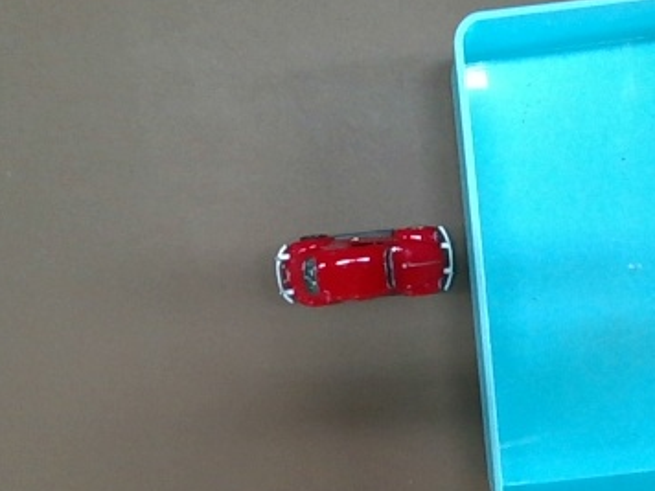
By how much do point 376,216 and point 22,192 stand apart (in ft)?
0.78

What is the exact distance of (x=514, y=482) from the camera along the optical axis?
49.8cm

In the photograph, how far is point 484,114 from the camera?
1.539 ft

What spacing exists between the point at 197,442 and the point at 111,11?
0.29 metres

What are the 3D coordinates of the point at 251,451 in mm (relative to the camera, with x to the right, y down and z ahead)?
(-55, 149, 505)

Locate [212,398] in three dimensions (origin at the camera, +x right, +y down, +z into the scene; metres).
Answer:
(-0.081, 0.109, 0.502)

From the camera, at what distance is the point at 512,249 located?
47.8 centimetres

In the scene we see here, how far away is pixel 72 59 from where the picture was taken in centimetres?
47.8

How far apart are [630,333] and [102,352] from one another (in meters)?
0.37

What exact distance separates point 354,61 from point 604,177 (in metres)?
0.18

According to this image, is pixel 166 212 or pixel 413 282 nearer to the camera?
pixel 413 282

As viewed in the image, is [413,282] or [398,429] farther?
[398,429]

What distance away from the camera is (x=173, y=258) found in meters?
0.49

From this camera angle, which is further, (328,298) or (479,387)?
(479,387)

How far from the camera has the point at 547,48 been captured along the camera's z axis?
451 millimetres

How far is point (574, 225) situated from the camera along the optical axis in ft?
1.55

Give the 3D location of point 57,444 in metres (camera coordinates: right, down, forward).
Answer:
(-0.195, 0.145, 0.511)

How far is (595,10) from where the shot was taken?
0.37 m

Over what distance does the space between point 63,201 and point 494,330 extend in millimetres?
305

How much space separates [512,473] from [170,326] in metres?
0.27

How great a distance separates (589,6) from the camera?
0.36 m
